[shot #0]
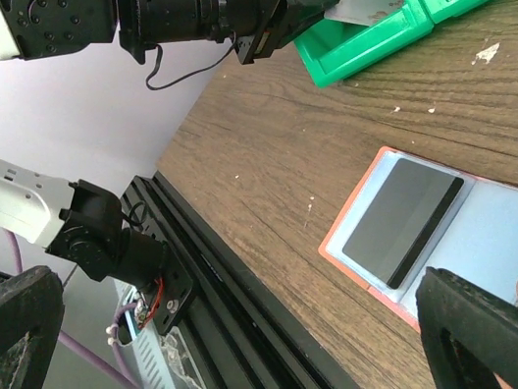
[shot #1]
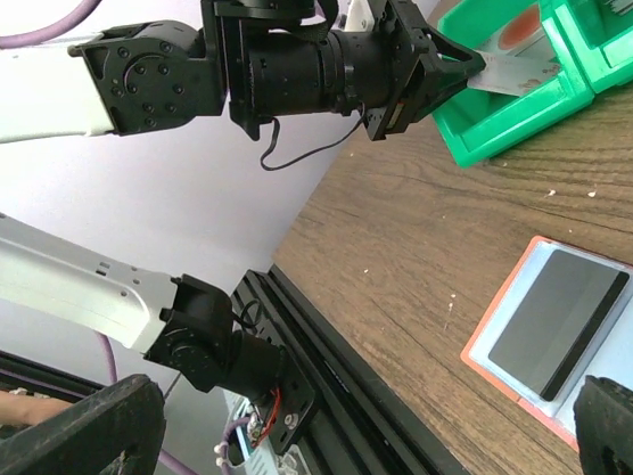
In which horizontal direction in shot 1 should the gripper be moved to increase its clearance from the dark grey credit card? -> Left
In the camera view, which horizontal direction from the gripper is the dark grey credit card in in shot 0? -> Right
